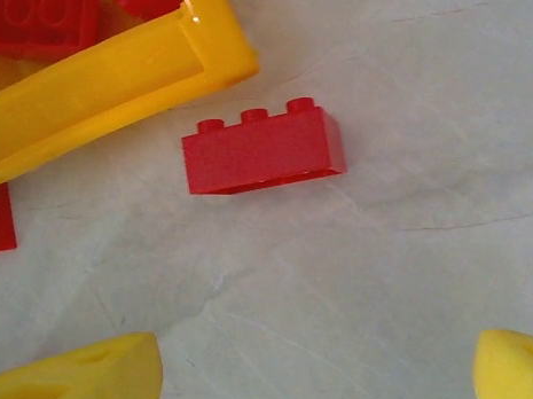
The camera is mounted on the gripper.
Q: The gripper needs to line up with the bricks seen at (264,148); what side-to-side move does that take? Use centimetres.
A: 1.6 centimetres left.
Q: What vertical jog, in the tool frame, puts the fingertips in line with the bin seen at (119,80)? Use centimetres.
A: 3.8 centimetres up.
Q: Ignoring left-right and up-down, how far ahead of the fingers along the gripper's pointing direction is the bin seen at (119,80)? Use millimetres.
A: Approximately 78 millimetres.
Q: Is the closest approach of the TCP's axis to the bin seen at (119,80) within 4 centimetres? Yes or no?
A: No.
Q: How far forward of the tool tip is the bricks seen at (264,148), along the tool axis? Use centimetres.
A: Approximately 6.3 centimetres.
